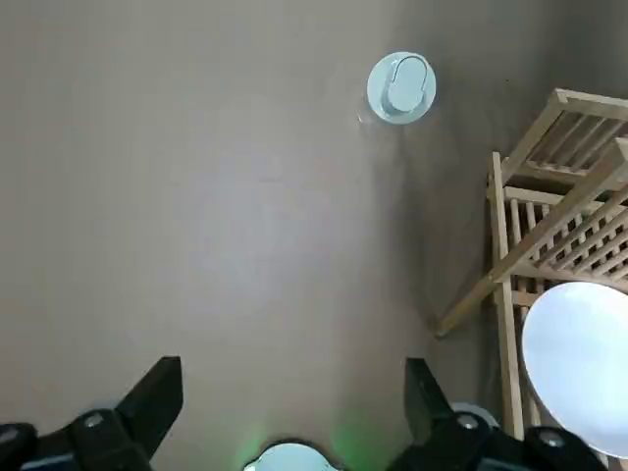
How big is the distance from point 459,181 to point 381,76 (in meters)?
0.298

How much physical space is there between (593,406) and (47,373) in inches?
33.09

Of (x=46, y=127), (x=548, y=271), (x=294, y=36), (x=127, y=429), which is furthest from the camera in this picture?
(x=46, y=127)

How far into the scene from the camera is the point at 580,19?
508 mm

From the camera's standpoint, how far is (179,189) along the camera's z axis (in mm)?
596

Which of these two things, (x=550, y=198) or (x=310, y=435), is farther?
(x=310, y=435)

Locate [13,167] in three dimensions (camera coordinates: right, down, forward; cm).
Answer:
(-47.8, -11.7, 59.6)

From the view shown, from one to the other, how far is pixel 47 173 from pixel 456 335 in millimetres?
719

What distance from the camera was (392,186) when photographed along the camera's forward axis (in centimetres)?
58.2

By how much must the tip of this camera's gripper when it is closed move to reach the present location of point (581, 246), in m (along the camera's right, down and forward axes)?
(0.306, -0.044, 0.267)

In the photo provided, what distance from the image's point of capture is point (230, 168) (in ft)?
1.914

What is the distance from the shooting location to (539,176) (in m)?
0.533

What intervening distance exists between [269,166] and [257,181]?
0.097 feet

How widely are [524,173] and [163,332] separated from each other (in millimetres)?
631

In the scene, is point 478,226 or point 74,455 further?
point 478,226

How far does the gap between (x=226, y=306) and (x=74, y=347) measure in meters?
0.293

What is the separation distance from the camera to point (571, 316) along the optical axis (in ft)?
1.449

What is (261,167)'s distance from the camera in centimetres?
58.2

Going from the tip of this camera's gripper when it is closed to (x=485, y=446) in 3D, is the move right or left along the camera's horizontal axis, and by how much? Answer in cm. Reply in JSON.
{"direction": "right", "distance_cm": 4.7}

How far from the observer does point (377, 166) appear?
57.4 cm

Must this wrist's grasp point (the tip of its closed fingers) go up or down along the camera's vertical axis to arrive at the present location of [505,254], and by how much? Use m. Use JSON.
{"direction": "up", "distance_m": 0.033}

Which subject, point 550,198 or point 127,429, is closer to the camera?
point 127,429

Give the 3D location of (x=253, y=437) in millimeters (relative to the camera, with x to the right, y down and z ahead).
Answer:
(-117, 369, 712)

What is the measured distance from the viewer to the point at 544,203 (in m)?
0.533

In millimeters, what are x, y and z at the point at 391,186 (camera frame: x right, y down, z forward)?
(115, -82, 582)

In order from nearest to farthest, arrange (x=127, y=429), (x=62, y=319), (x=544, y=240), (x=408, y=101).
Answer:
1. (x=127, y=429)
2. (x=408, y=101)
3. (x=544, y=240)
4. (x=62, y=319)

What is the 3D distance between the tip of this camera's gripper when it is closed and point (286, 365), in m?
0.547
